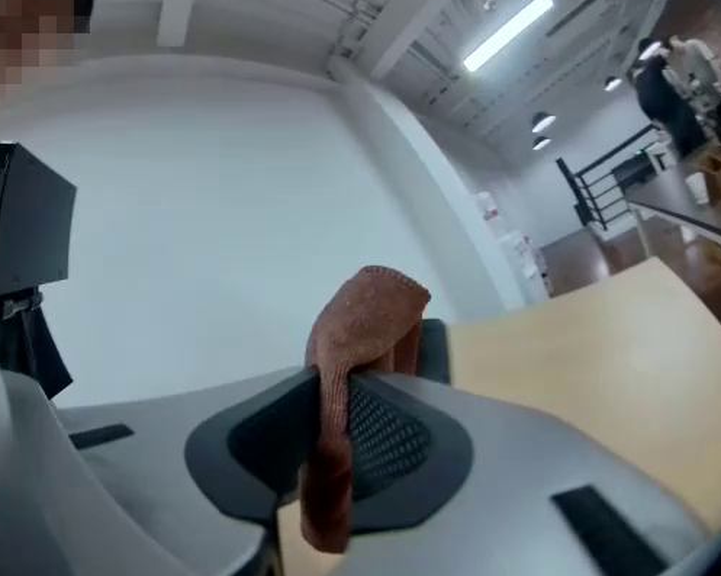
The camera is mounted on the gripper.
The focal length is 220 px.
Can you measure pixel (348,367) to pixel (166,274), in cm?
The distance is about 73.2cm.

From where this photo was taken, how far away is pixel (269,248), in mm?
Somewhere near 764mm.

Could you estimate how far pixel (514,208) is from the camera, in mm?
It's about 4326mm away.

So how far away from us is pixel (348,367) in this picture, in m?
Roughly 0.099m.

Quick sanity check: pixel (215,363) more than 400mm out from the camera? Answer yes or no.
yes

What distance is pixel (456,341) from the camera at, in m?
Close to 0.840m.

